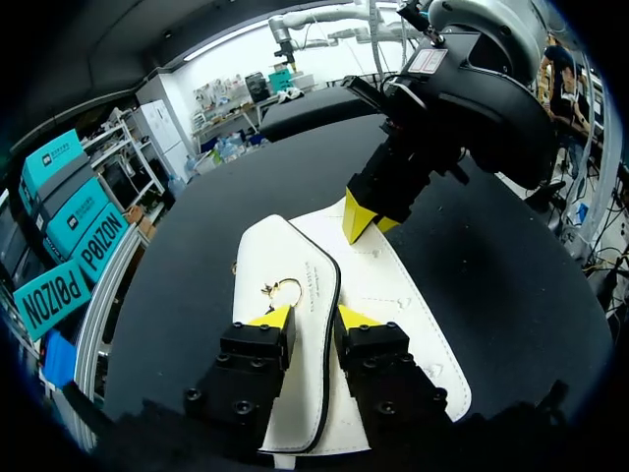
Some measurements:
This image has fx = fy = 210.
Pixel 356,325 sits 9.0 centimeters from the camera.
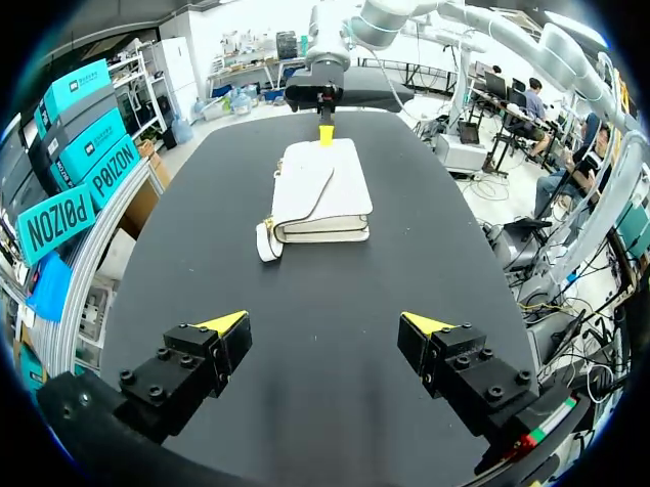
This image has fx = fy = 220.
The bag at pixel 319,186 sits 31.2 centimeters from the camera.
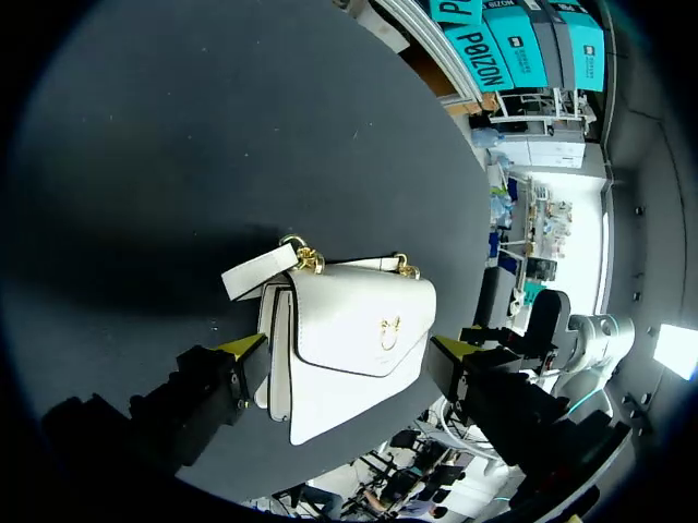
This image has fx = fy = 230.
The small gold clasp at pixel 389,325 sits 20.7 centimeters from the camera.
